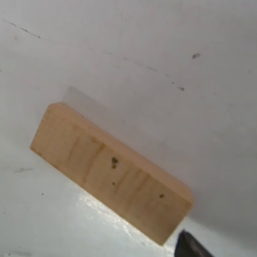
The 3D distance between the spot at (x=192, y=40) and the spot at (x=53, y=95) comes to 2.8 in.
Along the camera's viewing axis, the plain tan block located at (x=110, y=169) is 4.1 in out.
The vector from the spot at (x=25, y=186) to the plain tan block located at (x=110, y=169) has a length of 2.4 in.
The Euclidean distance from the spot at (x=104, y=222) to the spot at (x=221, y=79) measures 3.4 in.
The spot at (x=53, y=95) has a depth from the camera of 4.6 in.
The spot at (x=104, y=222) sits 5.0 in from the camera.
